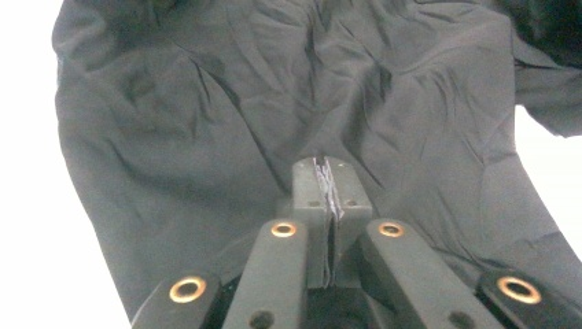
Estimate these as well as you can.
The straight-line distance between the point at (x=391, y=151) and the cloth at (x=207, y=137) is 7.5cm.
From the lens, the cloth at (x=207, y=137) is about 10.1cm away.
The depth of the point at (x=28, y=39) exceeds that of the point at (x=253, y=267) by 5.8cm.
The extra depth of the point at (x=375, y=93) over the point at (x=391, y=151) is 2.2cm.
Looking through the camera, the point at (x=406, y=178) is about 12.0cm away.
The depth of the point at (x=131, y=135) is 9.3cm.
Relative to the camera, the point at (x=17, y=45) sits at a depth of 11.6cm.
